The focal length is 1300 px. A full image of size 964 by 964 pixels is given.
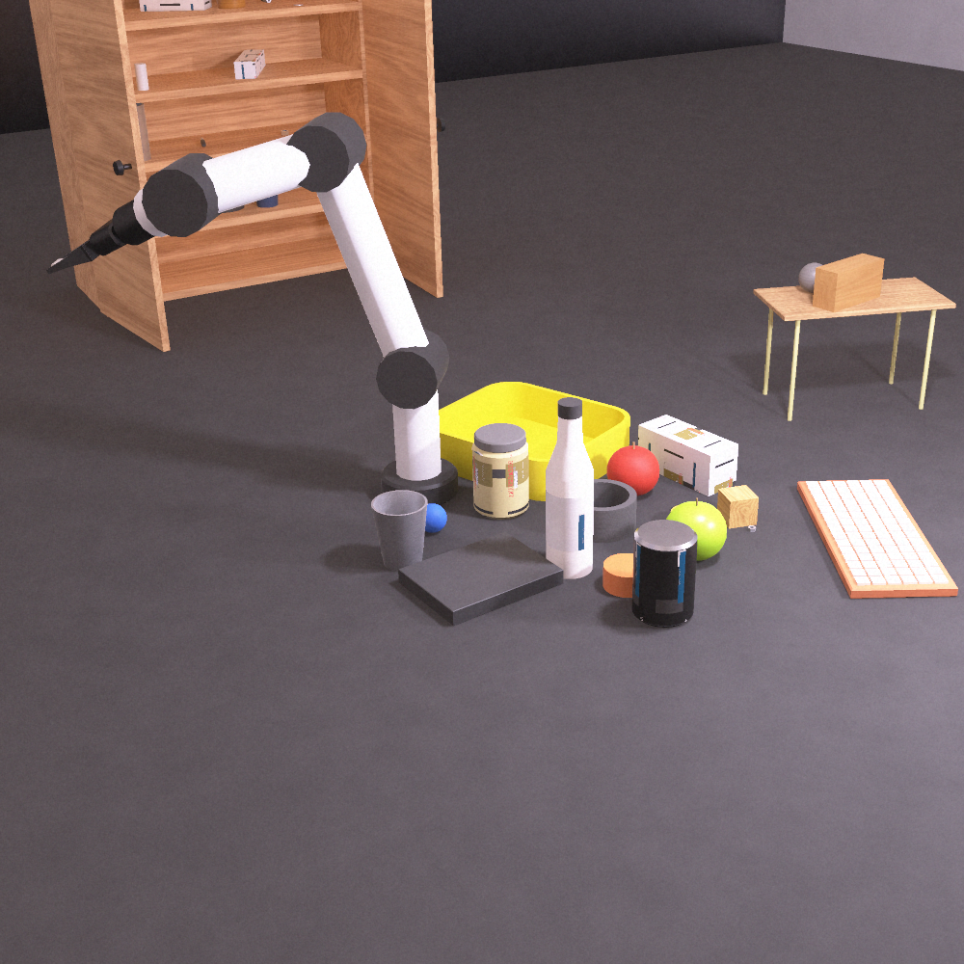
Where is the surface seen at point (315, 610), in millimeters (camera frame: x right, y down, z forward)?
(-205, 158, 1598)

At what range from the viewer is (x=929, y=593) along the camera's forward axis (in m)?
1.586

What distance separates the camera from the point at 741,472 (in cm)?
191.3

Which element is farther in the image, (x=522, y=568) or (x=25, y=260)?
(x=25, y=260)

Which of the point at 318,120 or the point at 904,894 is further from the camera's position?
the point at 318,120

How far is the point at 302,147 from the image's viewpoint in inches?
64.46

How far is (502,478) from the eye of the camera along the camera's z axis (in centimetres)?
176.6

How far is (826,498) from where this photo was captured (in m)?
1.801

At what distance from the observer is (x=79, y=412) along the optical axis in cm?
218.5

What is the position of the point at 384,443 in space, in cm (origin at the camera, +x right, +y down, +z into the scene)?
(-15.3, -6.0, 203.8)

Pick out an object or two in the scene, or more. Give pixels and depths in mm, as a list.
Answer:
- box [690,454]: 1849 mm
- block [847,282]: 1993 mm

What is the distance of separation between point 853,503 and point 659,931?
2.737 feet

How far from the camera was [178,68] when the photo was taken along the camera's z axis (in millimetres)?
2761

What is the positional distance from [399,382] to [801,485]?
58.7cm

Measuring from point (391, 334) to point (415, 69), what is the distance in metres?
0.987

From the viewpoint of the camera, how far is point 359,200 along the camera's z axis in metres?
1.681

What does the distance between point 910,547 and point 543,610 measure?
0.488 metres

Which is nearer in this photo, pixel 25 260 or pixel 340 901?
pixel 340 901
